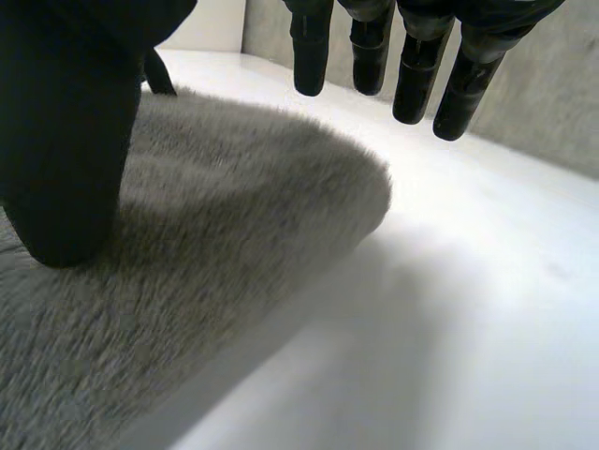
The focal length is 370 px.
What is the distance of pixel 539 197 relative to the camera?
0.405 metres

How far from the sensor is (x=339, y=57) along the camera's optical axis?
2.362ft

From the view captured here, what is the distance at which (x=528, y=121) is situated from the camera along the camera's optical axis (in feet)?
1.744

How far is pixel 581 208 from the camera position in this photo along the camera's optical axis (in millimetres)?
399

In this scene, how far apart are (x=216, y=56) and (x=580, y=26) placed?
609 millimetres

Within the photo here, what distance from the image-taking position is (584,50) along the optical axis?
47.0cm

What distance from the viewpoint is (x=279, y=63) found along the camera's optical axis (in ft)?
2.719

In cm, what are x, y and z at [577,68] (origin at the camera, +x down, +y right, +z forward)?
(-20.1, 36.9, 48.0)

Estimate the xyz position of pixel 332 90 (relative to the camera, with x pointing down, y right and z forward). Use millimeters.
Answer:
(-241, 67, 678)

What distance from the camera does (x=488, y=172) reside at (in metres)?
0.444

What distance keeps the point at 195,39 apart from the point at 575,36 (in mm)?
670

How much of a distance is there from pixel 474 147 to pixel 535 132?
0.096 m

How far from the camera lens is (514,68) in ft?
1.729

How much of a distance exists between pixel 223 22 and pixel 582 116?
699 mm

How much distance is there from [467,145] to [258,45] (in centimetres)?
55.7

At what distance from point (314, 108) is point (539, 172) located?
1.040 feet

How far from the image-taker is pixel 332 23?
2.327 ft

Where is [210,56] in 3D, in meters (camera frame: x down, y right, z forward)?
(-0.334, -0.174, 0.743)
